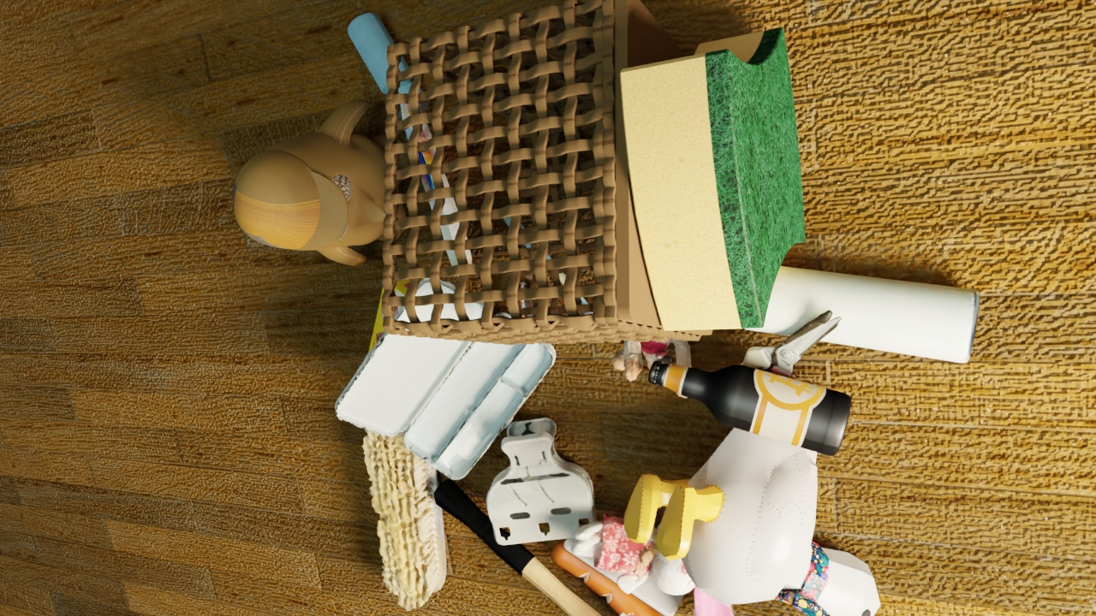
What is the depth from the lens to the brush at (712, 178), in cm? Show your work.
Opposite edges: (702, 43), (735, 329)
Actual size across the line of sight ≈ 23.5 cm
Apparent size = sqrt((735 - 702)^2 + (329 - 43)^2) = 288 px
Focal length ≈ 790 px
Distance = focal length * actual size / apparent size = 790 * 23.5 / 288 = 64.5 cm
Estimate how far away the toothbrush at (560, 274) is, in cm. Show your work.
Opposite edges: (506, 216), (591, 313)
Actual size across the line of sight ≈ 14.3 cm
Apparent size = sqrt((591 - 506)^2 + (313 - 216)^2) = 129 px
Distance = focal length * actual size / apparent size = 790 * 14.3 / 129 = 87.6 cm
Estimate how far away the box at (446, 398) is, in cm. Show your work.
Opposite edges: (544, 343), (454, 480)
Actual size across the line of sight ≈ 18.7 cm
Apparent size = sqrt((544 - 454)^2 + (480 - 343)^2) = 164 px
Distance = focal length * actual size / apparent size = 790 * 18.7 / 164 = 90.1 cm
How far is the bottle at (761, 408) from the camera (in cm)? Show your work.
Opposite edges: (650, 367), (847, 426)
Actual size across the line of sight ≈ 19.3 cm
Apparent size = sqrt((847 - 650)^2 + (426 - 367)^2) = 206 px
Distance = focal length * actual size / apparent size = 790 * 19.3 / 206 = 74.0 cm
